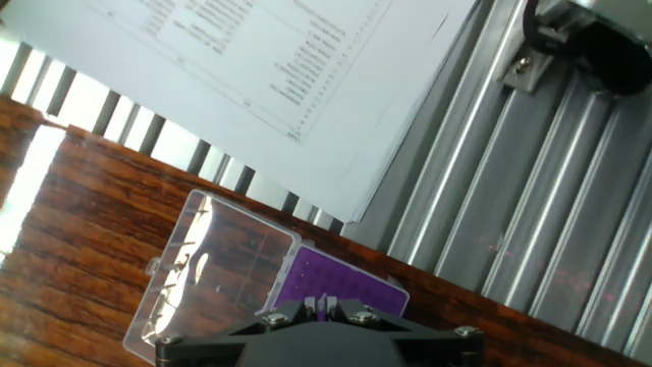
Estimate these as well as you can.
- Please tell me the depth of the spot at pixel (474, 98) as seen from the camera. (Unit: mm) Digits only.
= 358
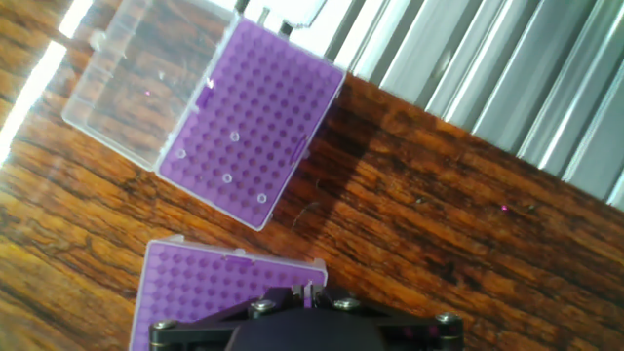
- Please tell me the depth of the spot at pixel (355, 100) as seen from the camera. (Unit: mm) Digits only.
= 341
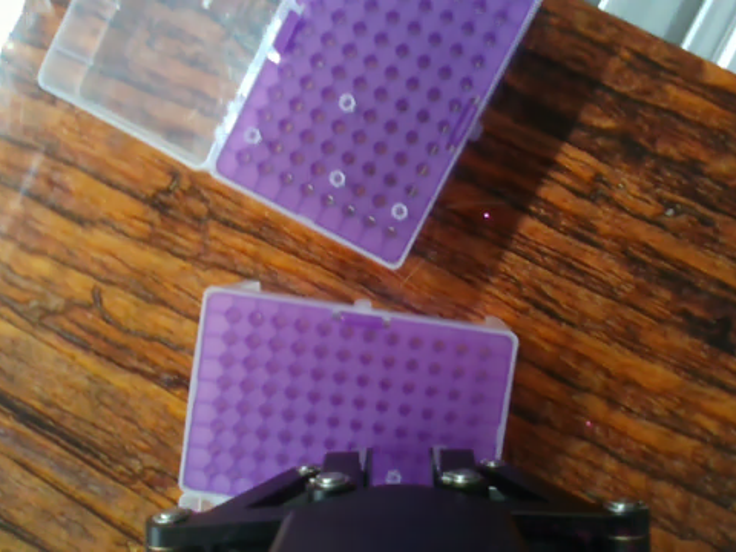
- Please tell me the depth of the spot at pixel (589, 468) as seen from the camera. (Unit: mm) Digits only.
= 306
